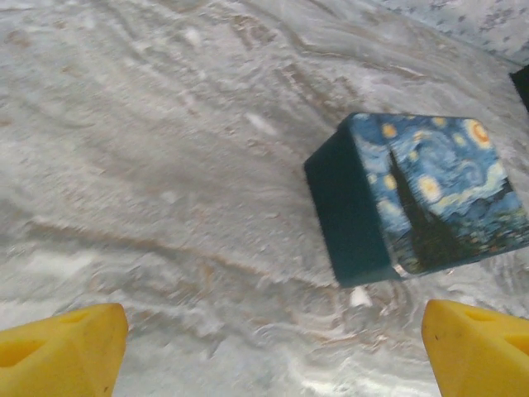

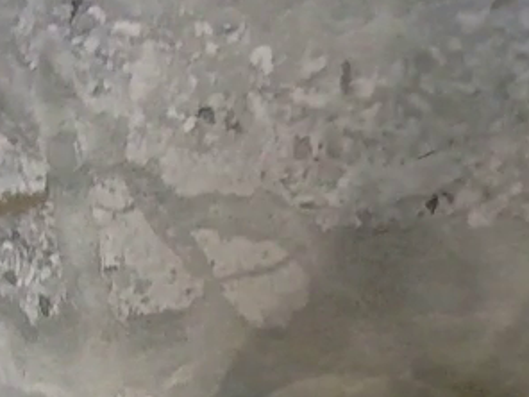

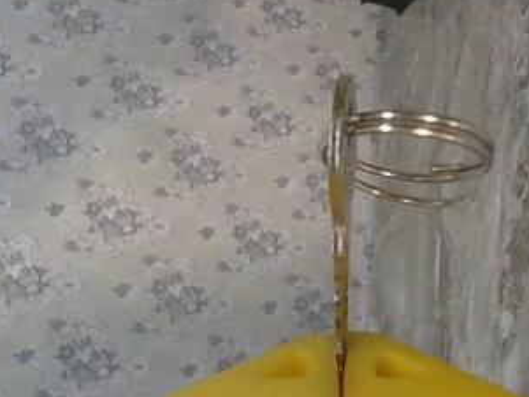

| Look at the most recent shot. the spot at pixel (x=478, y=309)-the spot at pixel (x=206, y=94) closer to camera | spot at pixel (x=478, y=309) |
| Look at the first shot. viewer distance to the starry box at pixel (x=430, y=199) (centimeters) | 24.6 |
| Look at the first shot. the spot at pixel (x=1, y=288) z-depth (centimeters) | 18.7 |
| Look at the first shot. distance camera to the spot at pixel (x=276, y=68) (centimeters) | 34.3 |
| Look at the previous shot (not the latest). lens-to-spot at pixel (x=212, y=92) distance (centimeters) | 8.9 |
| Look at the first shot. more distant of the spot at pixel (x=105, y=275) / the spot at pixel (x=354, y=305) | spot at pixel (x=354, y=305) |
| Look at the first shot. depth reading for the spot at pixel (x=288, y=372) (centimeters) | 23.2 |
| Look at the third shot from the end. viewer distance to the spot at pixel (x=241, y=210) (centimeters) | 26.5 |
